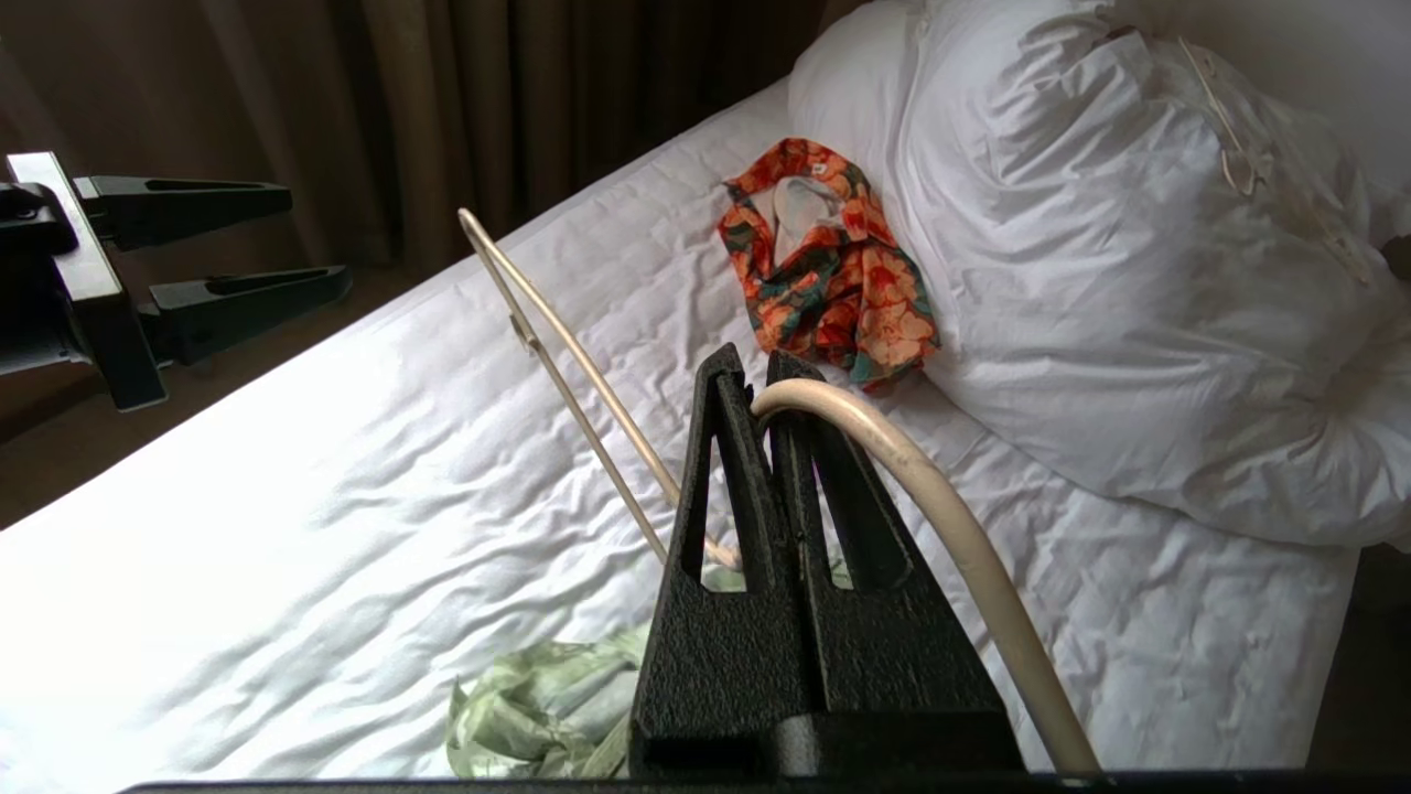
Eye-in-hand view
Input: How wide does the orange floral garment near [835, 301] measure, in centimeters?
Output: 22.4
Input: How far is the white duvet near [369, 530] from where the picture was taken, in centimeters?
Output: 75.0
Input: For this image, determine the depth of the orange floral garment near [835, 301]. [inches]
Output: 36.6
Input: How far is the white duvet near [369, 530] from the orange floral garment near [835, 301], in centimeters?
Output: 61.5
